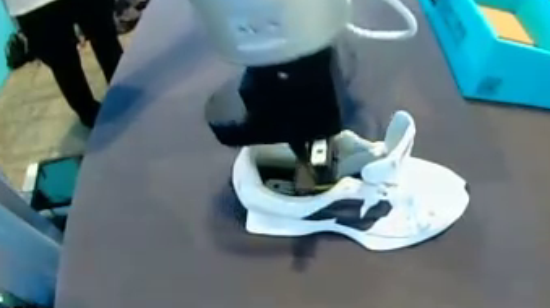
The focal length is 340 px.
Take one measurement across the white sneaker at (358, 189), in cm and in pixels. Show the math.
Physical size ~ 25.8 cm
Opposite edges: (247, 216), (447, 169)
Size in pixels = sqrt((447 - 247)**2 + (216 - 169)**2) = 205 px
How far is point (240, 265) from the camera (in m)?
0.402
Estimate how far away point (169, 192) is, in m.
0.435
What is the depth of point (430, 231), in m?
0.410
